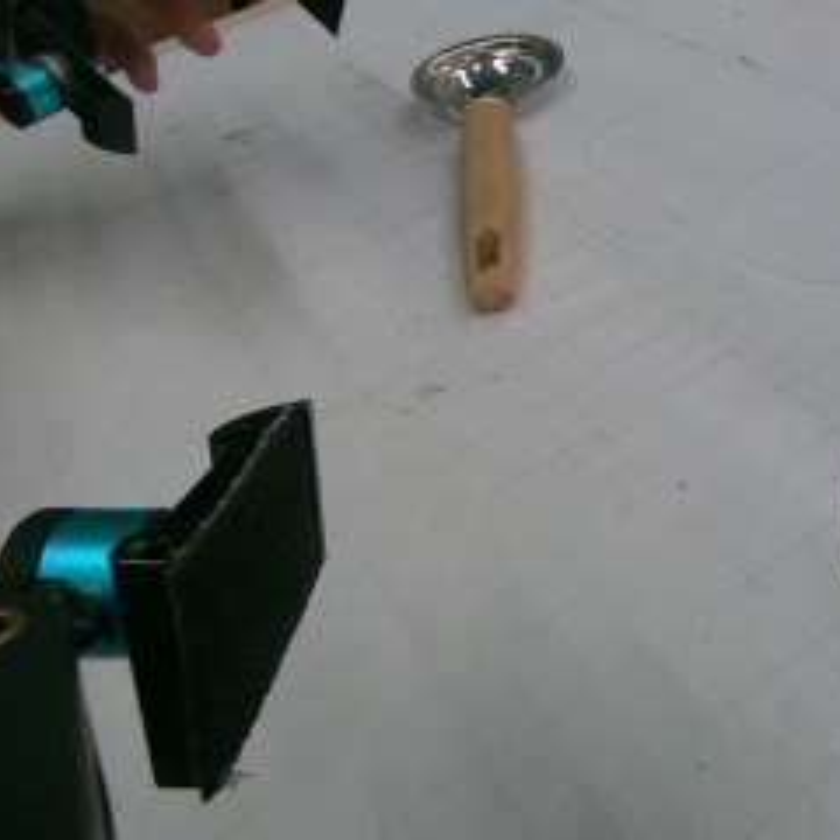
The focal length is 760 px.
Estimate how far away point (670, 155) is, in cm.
30.5
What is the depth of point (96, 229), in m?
0.354
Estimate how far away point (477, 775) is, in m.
0.155
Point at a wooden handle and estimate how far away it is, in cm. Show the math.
Pixel: (488, 145)
Opposite edges: (463, 204), (519, 204)
Apparent size = 519 - 463 = 56 px
Real size ≈ 2.0 cm
Distance from the camera = focal length × real size / apparent size = 760 × 2.0 / 56 = 27.1 cm
